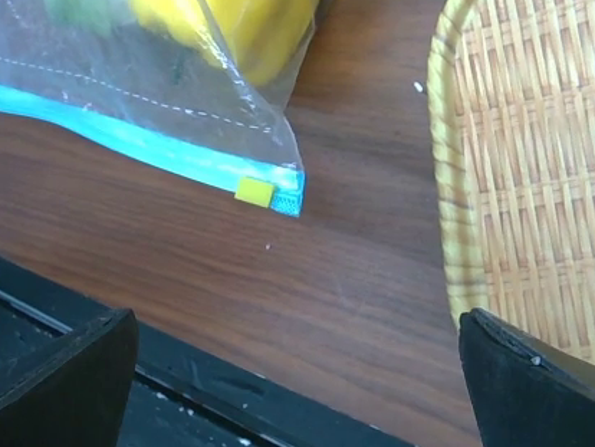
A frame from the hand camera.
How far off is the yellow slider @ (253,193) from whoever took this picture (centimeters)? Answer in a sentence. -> The depth is 20.3 cm.
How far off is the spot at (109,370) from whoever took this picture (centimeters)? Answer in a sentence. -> The depth is 12.6 cm.
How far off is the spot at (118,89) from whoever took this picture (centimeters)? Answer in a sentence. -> The depth is 22.7 cm.
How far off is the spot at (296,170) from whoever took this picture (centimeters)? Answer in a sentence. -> The depth is 19.8 cm.
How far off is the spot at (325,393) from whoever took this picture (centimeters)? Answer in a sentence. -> The depth is 28.5 cm.
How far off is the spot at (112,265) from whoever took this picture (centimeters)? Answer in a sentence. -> The depth is 36.9 cm.
